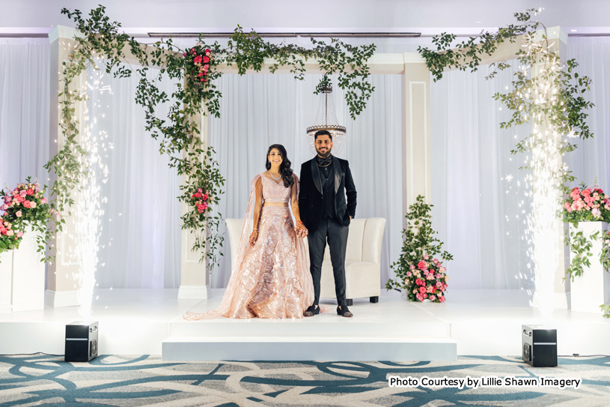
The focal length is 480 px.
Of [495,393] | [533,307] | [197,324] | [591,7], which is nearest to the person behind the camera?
[495,393]

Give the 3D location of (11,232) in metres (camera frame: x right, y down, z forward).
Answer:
(-2.62, 0.26, 4.26)

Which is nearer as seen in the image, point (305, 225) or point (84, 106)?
point (305, 225)

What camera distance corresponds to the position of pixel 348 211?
4121mm

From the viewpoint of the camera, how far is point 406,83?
5.52m

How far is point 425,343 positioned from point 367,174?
154 inches

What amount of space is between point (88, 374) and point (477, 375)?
100 inches

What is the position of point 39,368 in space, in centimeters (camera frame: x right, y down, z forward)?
(-183, 113, 329)

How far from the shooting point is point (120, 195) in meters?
7.11

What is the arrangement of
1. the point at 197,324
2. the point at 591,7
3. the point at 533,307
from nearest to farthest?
1. the point at 197,324
2. the point at 533,307
3. the point at 591,7

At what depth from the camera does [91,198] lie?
17.3 feet

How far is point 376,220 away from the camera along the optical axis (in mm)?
5289

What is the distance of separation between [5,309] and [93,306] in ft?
2.59

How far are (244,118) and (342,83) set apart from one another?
6.87ft

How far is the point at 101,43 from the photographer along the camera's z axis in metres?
5.07

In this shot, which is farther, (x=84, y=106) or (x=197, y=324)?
(x=84, y=106)

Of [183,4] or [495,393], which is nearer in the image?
[495,393]

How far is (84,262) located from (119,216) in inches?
99.4

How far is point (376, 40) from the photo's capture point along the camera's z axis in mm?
6922

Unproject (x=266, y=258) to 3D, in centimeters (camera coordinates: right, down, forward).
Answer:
(-34, 48, 416)

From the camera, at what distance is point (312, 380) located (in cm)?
300

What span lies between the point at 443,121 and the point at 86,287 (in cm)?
542

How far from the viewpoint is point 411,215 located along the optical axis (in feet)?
17.5
